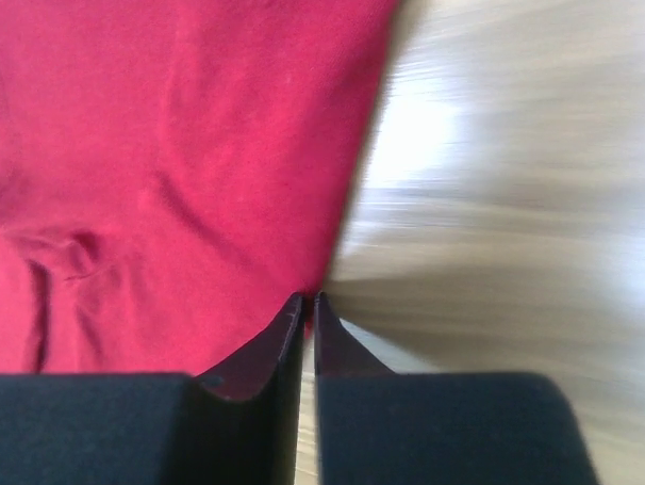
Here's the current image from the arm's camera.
Where in the image do you see the dark red t-shirt, and how far from the camera (in centimetres)?
=> 174,149, 16.7cm
Next, the distance between the surface at 167,286 and the surface at 61,357. (Unit: centimetres)
=> Around 12.2cm
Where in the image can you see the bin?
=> I can't see the bin here.
